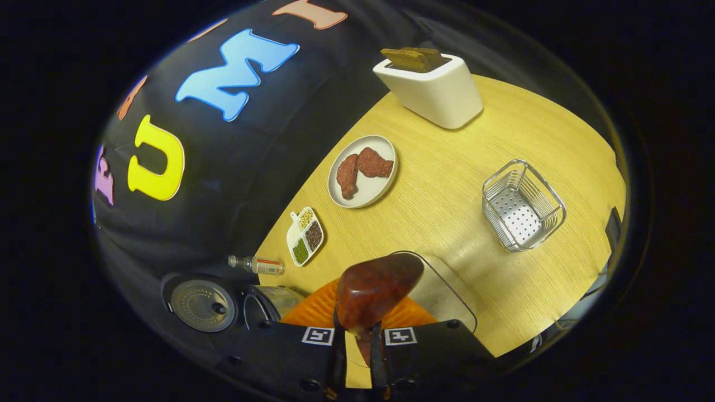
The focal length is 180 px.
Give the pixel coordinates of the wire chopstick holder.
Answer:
(522, 204)

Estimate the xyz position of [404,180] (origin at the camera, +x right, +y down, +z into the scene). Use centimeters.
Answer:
(10.1, -6.2, 37.6)

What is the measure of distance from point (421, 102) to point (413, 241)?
12.48 inches

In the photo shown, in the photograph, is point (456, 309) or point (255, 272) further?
point (255, 272)

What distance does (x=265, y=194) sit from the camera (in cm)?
67.4

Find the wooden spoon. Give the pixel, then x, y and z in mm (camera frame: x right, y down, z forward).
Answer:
(374, 290), at (7, 41, 67)

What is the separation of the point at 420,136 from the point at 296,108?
0.447m

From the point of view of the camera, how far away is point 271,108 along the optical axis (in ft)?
1.573

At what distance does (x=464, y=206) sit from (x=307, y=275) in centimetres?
45.4

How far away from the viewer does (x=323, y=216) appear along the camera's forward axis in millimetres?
513

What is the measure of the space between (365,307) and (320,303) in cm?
4.2

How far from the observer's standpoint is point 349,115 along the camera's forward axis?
0.635m

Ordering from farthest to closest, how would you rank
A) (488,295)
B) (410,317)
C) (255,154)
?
(255,154), (488,295), (410,317)

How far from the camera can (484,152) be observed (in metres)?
0.266

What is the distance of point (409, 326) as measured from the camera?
7.2 cm

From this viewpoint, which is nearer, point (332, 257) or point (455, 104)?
point (455, 104)

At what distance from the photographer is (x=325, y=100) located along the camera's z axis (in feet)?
1.809

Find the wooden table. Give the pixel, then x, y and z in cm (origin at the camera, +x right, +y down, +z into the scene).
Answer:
[447, 224], at (15.7, 3.8, 28.4)

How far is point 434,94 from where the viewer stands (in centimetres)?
22.1

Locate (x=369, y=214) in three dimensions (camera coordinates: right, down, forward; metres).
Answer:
(0.027, 0.025, 0.407)
